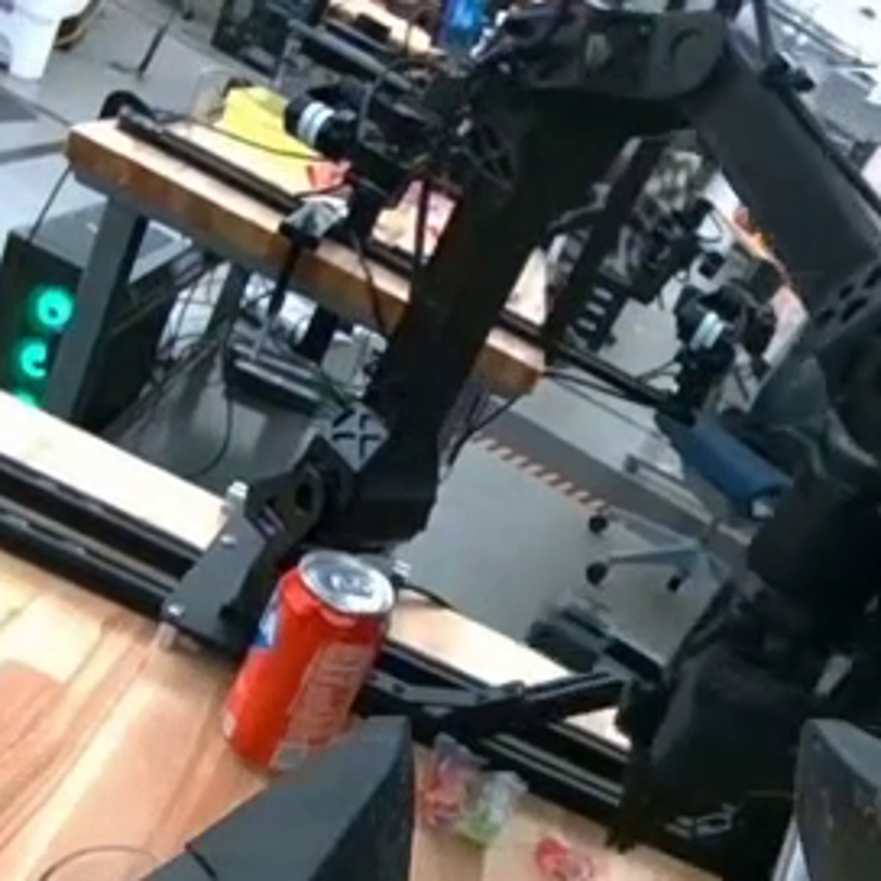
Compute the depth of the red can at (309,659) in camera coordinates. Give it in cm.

57.1

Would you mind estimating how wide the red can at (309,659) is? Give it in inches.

2.5

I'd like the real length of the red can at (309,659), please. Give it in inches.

5.1

